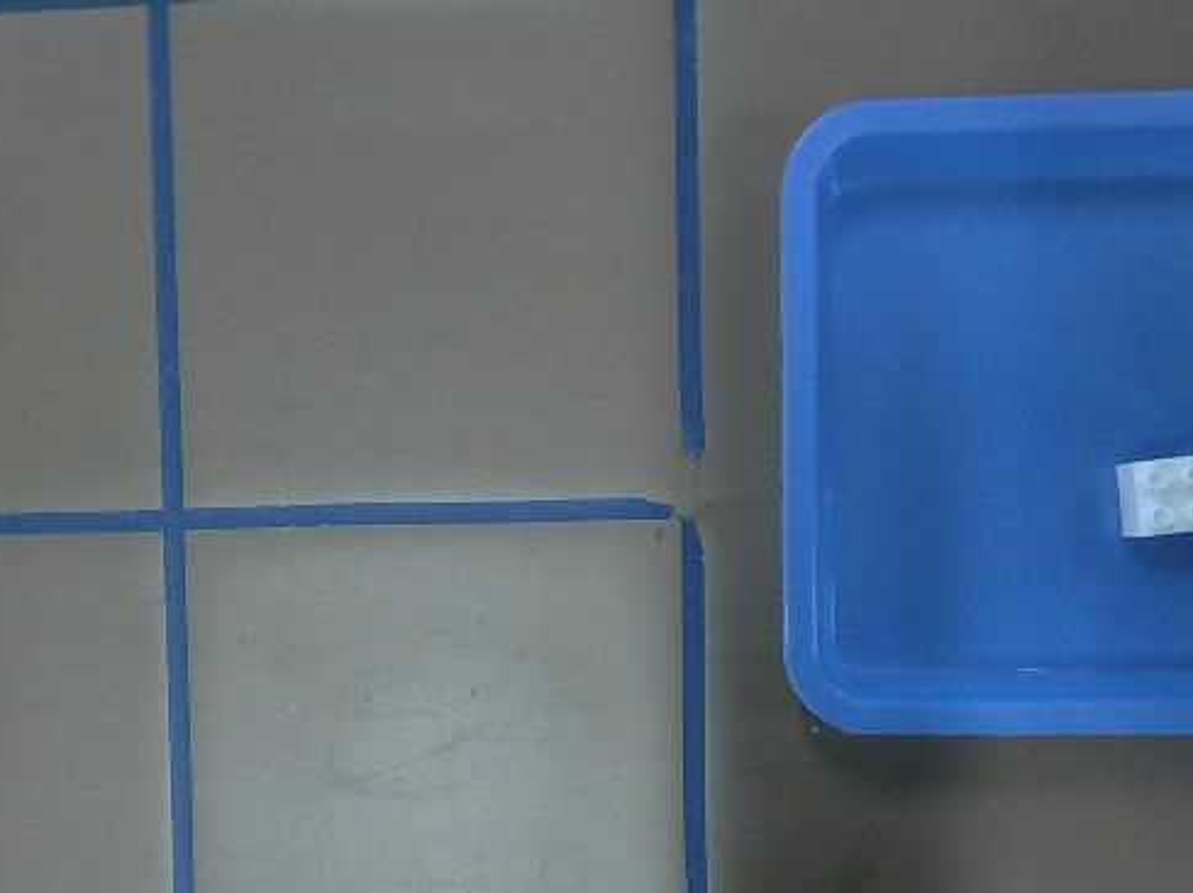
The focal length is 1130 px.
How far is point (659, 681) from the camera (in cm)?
51.8
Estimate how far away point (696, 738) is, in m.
0.52
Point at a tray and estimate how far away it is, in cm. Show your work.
Pixel: (1045, 291)
Edges: (1075, 96), (1075, 733)
Span in pixels = 733 − 96 = 637 px
True span ≈ 26.4 cm
Distance = focal length × true span ÷ span in pixels = 1130 × 26.4 ÷ 637 = 46.8 cm
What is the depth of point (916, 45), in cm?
50.1
